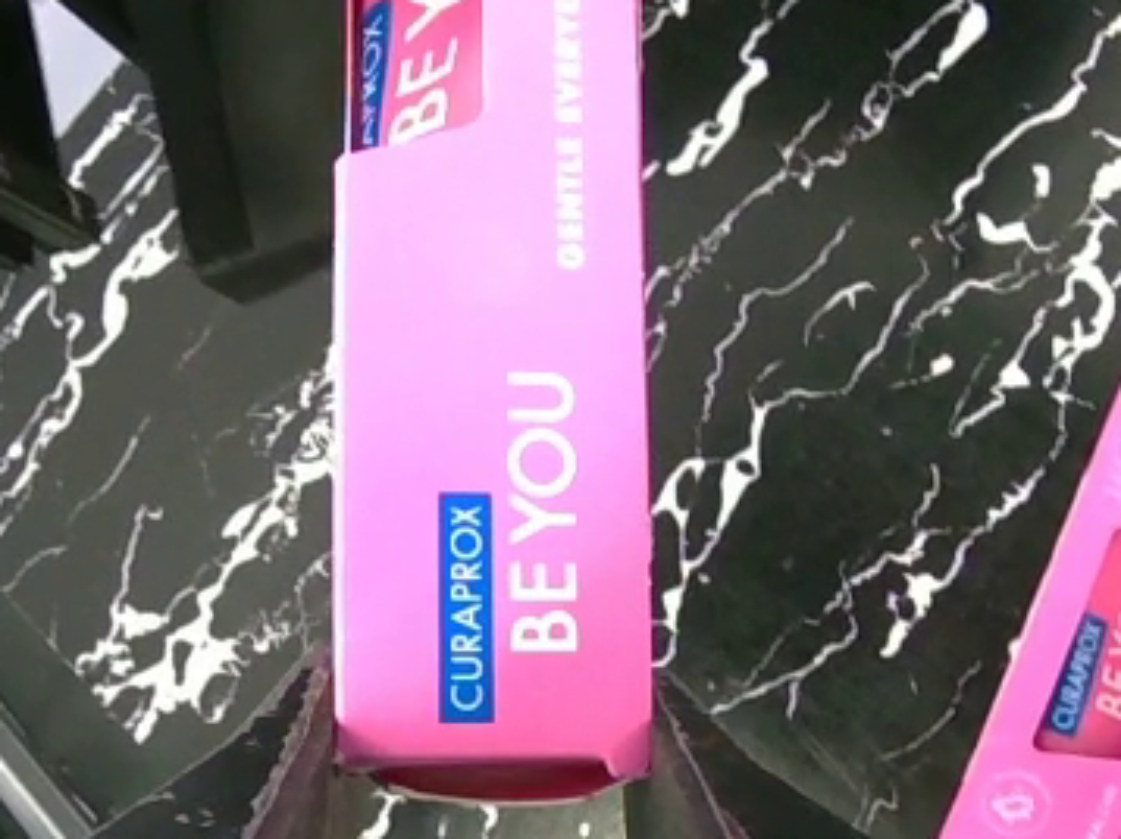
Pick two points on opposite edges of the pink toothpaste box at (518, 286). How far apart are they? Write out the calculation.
True span ~ 3.1 cm
Edges: (336, 286), (640, 286)
Span in pixels = 640 - 336 = 304 px
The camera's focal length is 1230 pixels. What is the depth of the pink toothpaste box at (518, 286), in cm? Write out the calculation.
Depth = focal length * true span / span in pixels = 1230 * 3.1 / 304 = 12.5 cm
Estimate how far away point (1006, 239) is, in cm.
37.5
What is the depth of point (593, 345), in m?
0.124
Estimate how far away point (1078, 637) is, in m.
0.300
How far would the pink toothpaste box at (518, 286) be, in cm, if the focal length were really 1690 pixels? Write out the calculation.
Depth = focal length * true span / span in pixels = 1690 * 3.1 / 304 = 17.2 cm
